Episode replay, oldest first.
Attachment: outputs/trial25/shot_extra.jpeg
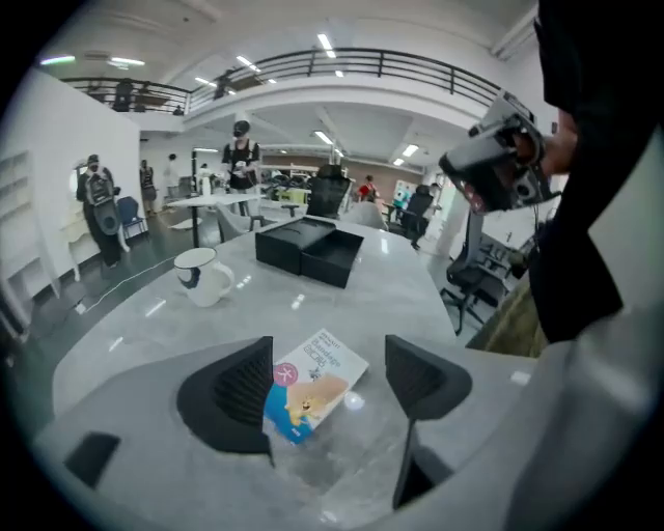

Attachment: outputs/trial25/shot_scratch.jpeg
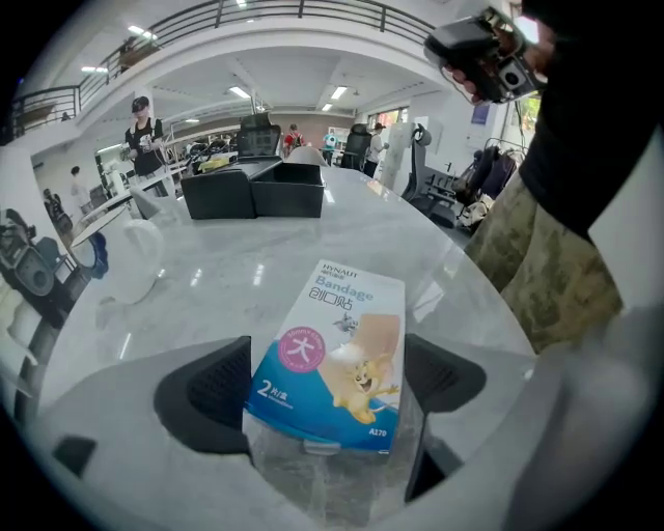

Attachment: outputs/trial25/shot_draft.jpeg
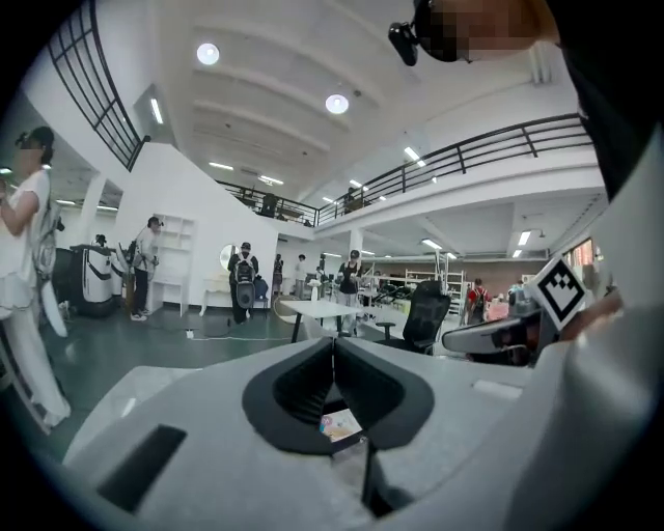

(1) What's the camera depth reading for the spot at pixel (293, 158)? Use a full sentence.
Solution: The distance between the lens and the spot at pixel (293, 158) is 615.4cm.
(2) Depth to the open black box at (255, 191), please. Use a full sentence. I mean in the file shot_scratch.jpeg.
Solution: From the lens, the open black box at (255, 191) is about 22.9cm away.
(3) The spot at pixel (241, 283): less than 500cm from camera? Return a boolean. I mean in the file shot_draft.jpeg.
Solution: True
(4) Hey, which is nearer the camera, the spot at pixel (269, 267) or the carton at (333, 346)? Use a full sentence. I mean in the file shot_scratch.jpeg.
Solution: Between the carton at (333, 346) and the spot at pixel (269, 267), the nearer to the camera turns out to be the carton at (333, 346).
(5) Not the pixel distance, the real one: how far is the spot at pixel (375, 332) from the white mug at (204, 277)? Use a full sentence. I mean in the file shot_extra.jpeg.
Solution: In the real scene, the spot at pixel (375, 332) and the white mug at (204, 277) are separated by 31.0cm, point to point.
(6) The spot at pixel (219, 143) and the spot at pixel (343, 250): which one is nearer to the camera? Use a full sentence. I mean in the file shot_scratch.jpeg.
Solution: In the comparison between the spot at pixel (219, 143) and the spot at pixel (343, 250), the closer to the camera is the spot at pixel (343, 250).
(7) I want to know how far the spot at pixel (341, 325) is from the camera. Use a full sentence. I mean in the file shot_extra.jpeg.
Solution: The depth of the spot at pixel (341, 325) is 27.2cm.
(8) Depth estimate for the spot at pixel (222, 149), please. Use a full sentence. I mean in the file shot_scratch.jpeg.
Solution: Measured from the camera, the spot at pixel (222, 149) is 200.8cm away.
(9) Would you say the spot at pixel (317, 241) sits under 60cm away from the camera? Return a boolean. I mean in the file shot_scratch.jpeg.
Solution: True
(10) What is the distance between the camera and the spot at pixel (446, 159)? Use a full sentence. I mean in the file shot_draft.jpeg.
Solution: From the lens, the spot at pixel (446, 159) is about 241.5cm away.
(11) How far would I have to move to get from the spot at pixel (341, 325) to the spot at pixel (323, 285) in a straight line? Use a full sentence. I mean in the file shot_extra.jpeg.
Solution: The Euclidean distance from the spot at pixel (341, 325) to the spot at pixel (323, 285) measures 11.7cm.
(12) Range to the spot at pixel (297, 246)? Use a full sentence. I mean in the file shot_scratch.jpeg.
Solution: The picture puts the spot at pixel (297, 246) at a depth of 21.1cm.
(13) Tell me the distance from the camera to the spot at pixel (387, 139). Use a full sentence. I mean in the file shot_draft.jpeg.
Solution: Relative to the camera, the spot at pixel (387, 139) sits at a depth of 376.5cm.
